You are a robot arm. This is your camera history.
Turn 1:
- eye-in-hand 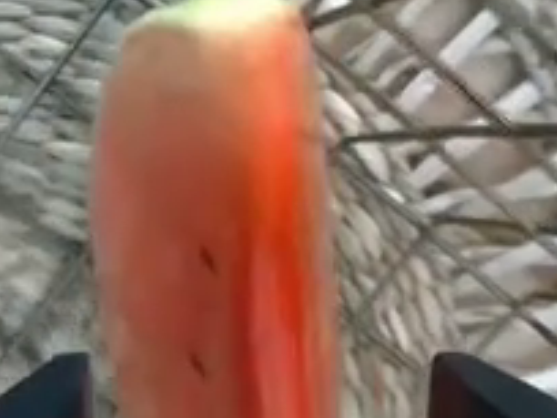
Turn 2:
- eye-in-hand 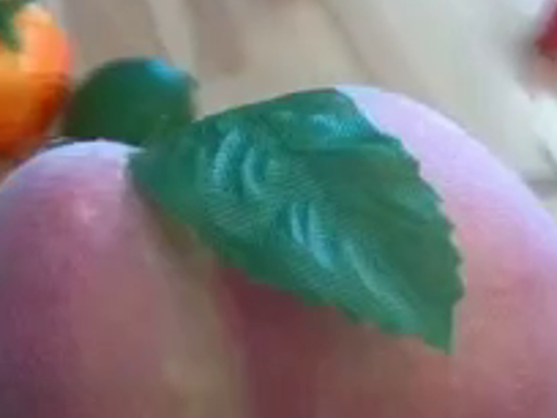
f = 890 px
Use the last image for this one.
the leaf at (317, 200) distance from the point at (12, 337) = 3 cm.
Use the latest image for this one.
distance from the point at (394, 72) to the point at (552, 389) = 40 cm.
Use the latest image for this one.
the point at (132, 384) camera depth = 8 cm.
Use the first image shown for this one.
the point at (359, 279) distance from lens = 21 cm.
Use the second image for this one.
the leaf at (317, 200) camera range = 8 cm.
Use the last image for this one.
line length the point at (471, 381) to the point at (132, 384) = 3 cm.
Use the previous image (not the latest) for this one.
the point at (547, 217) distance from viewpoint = 21 cm.
